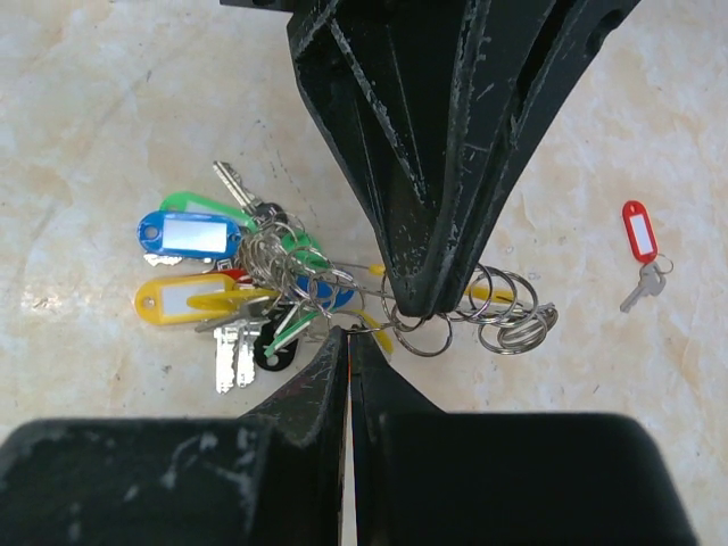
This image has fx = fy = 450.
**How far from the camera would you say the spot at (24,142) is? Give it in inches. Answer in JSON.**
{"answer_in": 8.1}

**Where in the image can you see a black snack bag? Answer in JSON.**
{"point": null}

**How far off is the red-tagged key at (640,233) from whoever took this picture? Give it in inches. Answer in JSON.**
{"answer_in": 13.1}

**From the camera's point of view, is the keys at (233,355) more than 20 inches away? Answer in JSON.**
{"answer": false}

